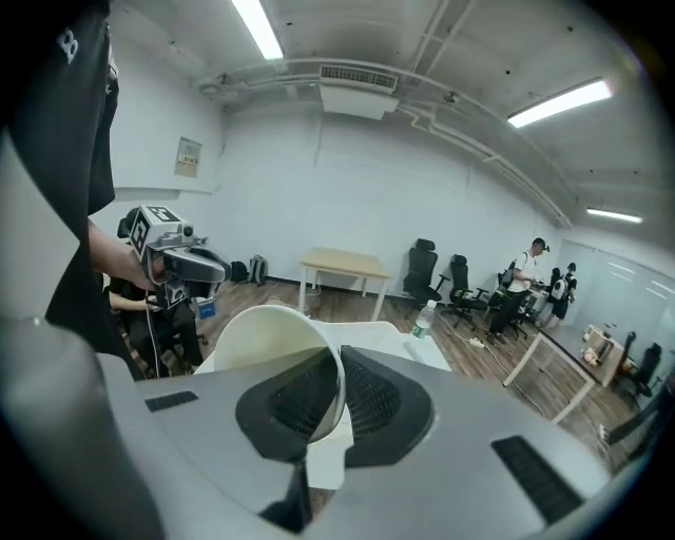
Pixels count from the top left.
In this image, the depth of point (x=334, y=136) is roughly 2.1 m.
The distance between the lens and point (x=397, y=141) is 2.1 m.
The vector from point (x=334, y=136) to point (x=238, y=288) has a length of 2.8 m.
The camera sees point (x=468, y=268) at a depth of 2.6 m.
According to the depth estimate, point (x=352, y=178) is 2.3 m from the camera.
